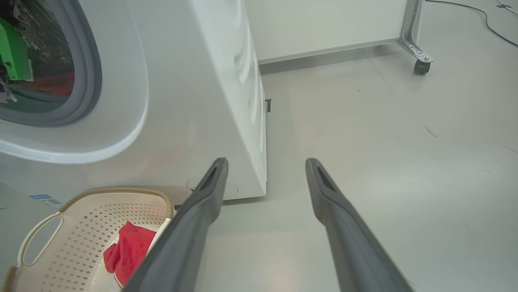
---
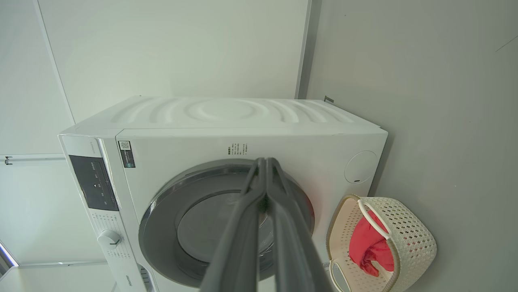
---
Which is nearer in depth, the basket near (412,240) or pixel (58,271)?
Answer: The basket near (412,240) sits closer.
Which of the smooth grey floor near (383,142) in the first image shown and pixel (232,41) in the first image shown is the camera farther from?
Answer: The smooth grey floor near (383,142) in the first image shown is further away.
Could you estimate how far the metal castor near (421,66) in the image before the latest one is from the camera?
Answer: 25.7 in.
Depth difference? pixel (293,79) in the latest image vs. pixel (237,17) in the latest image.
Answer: Around 6.0 in, I think.
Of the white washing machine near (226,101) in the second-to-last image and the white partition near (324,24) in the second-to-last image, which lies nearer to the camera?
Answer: the white washing machine
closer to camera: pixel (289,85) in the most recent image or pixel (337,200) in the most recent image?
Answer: Pixel (337,200) in the most recent image is the nearer one.
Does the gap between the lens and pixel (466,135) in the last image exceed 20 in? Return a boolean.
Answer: False
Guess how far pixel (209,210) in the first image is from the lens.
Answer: Its depth is about 3.0 in.
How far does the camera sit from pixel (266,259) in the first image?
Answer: Close to 14.8 in.
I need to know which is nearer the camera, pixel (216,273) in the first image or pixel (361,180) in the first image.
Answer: Pixel (216,273) in the first image.
